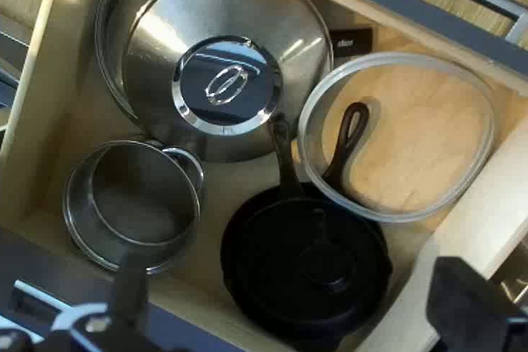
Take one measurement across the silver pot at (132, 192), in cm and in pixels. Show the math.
Physical size ≈ 21.8 cm
Edges: (64, 195), (198, 217)
Apparent size = √((198 − 64)² + (217 − 195)²) = 136 px
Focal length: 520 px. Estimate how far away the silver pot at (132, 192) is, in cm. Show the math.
Depth = focal length × physical size / apparent size = 520 × 21.8 / 136 = 83.4 cm
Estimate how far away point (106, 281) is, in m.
0.621
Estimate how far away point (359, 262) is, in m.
0.800
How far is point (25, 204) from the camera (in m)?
0.845
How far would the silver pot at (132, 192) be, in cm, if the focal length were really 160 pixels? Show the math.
Depth = focal length × physical size / apparent size = 160 × 21.8 / 136 = 25.6 cm
